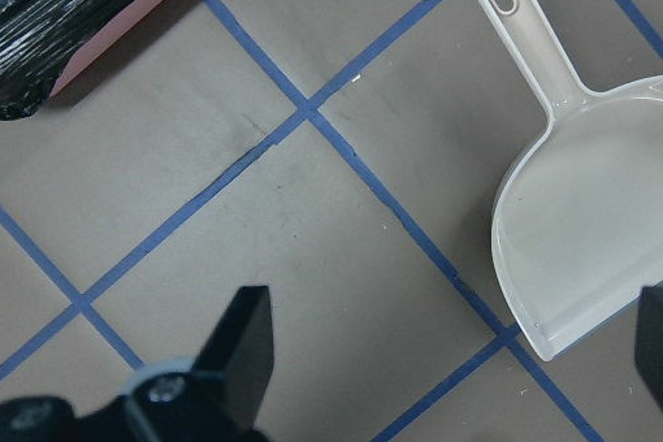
Would you say the dustpan near x=644, y=170 is left or right of the gripper?
[a] left
[b] right
[b]
How far past the fingertips, in the pointing direction, is the dustpan near x=644, y=170?
[a] 0.19 m
[b] 0.31 m
[c] 0.11 m
[b]
